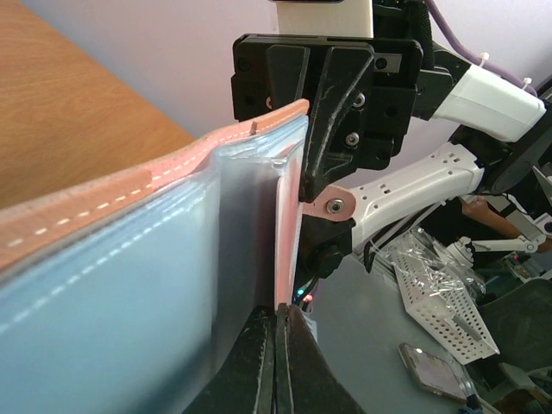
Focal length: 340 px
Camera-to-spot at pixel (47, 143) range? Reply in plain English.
Roughly 0.403 meters from the viewpoint.
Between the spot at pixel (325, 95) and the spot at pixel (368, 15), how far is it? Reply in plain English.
The distance is about 0.060 meters.
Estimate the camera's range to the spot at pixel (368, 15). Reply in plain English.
That's 0.165 meters.
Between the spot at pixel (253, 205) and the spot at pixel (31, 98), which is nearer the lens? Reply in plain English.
The spot at pixel (253, 205) is closer to the camera.
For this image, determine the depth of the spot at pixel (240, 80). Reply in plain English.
That's 0.182 meters.
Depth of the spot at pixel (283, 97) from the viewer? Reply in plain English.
Approximately 0.147 meters.
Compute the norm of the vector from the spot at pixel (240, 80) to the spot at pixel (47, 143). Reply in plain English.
Approximately 0.336 meters.
